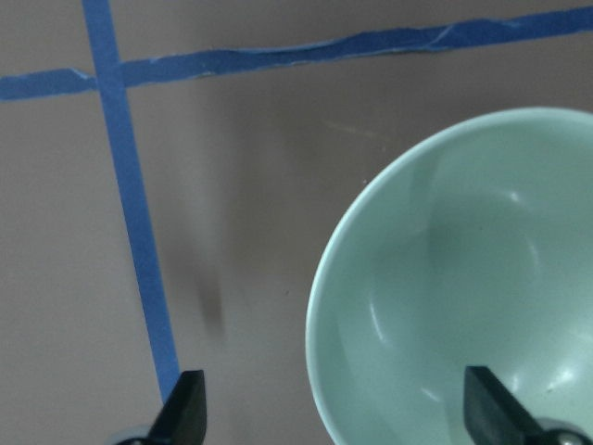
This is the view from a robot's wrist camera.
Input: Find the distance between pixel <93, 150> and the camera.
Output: Looks like 17.0 cm.
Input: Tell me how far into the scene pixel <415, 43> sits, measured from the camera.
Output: About 16.9 cm from the camera.
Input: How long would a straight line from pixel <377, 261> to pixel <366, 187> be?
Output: Best guess: 3.1 cm.
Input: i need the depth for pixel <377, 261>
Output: Somewhere near 17.3 cm.
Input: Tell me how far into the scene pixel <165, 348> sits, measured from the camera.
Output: The camera is 18.4 cm from pixel <165, 348>.
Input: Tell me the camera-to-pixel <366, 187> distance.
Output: It's 17.6 cm away.
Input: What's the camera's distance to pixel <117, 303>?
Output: The camera is 18.0 cm from pixel <117, 303>.
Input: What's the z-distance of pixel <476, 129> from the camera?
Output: It's roughly 15.6 cm from the lens.
